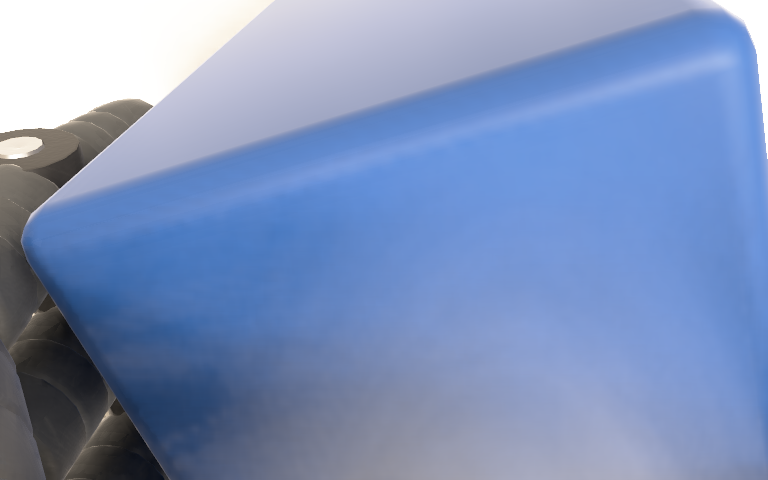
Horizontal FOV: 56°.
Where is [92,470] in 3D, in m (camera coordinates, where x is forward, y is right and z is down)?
(0.110, -0.045, 0.035)

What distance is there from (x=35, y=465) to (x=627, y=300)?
0.058 metres

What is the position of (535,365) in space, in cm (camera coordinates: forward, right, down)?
(8.0, 1.7, 1.4)

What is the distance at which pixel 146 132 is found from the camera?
3.80 inches

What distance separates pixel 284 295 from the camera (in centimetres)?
7.9

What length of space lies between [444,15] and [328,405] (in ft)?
0.177

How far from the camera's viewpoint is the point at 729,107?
0.064 metres

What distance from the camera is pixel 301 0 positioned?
0.541ft

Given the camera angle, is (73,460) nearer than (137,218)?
No

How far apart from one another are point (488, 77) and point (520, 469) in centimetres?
4.8

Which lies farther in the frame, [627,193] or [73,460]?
[73,460]

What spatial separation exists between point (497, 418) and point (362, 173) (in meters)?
0.034

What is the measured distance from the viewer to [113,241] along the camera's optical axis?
0.077m

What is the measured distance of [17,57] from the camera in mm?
310

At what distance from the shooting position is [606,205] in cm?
7.0

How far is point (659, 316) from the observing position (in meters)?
0.076

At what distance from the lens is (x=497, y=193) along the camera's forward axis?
70 millimetres

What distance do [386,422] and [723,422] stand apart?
3.8 centimetres

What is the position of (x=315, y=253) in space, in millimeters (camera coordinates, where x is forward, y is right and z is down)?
(76, -7, 1)

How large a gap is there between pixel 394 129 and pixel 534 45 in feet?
0.054

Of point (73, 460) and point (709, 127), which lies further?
point (73, 460)
